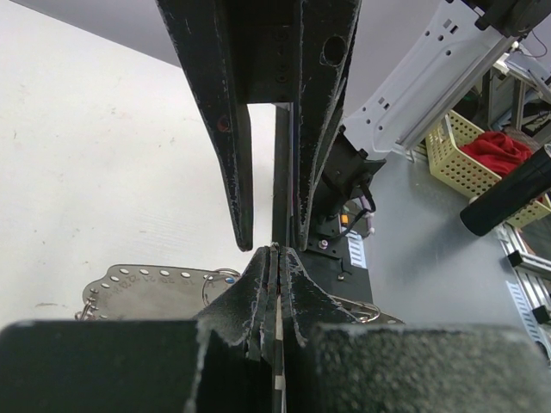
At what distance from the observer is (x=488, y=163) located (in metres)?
0.85

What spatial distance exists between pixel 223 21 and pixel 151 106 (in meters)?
0.50

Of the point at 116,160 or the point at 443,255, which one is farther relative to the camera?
the point at 443,255

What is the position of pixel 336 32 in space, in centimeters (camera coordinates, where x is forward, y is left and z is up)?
(12.5, -2.0, 5.8)

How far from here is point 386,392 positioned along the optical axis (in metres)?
0.03

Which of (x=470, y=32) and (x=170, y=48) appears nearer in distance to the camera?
(x=470, y=32)

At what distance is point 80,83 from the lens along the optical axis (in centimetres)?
55.4

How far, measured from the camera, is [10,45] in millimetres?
542

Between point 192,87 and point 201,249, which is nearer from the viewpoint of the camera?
point 192,87

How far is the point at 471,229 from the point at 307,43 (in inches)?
30.00

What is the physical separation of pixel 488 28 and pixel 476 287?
445 millimetres

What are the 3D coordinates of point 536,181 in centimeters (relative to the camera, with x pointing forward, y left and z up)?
(66.5, -47.5, 4.5)

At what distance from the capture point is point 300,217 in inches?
6.05

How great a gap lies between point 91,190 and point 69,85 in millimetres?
195

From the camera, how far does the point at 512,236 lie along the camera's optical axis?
824 mm

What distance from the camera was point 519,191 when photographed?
68.8 cm

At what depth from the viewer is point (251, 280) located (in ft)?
0.34
